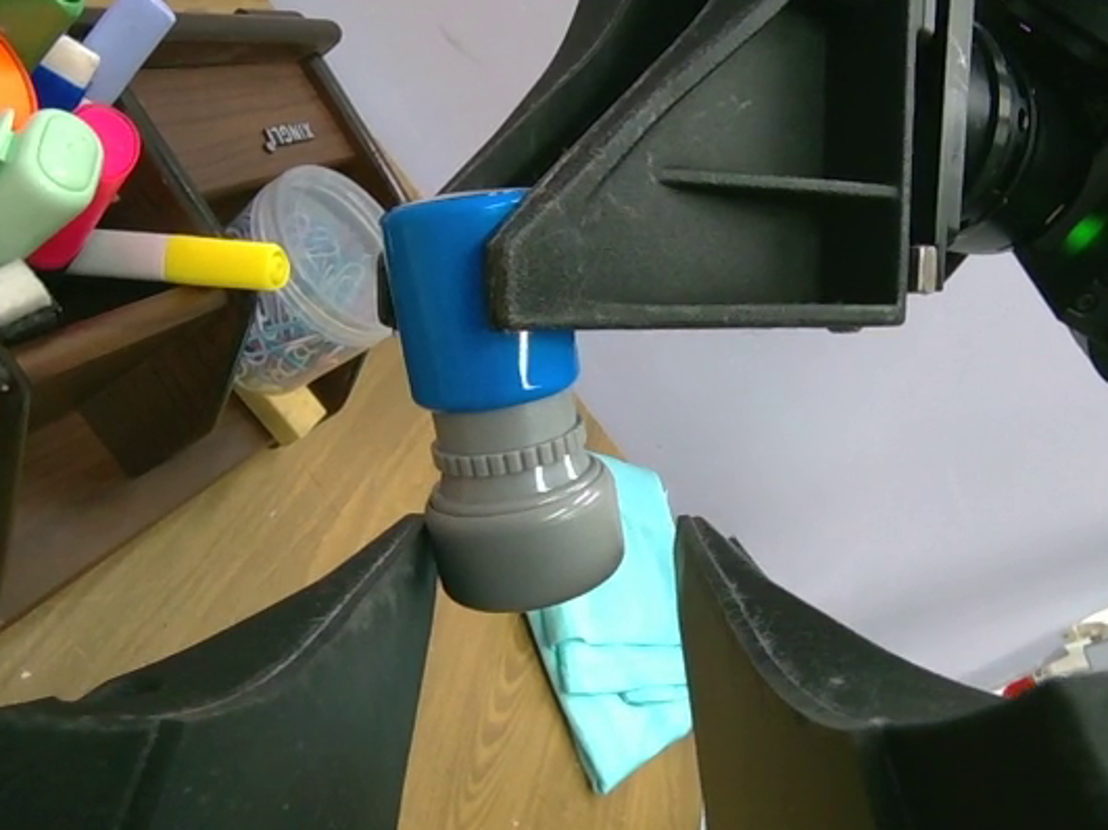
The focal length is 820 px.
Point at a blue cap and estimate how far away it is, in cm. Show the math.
Position in the image: (466, 363)
Endpoints: (457, 195), (501, 407)
Apparent size = sqrt((501 - 457)^2 + (407 - 195)^2) = 217 px
True size ≈ 3.1 cm
Distance = focal length * true size / apparent size = 820 * 3.1 / 217 = 11.7 cm
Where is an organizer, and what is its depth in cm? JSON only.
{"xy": [63, 441], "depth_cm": 25.6}
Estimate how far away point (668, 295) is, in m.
0.132
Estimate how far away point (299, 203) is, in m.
0.256
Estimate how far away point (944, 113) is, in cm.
15.7
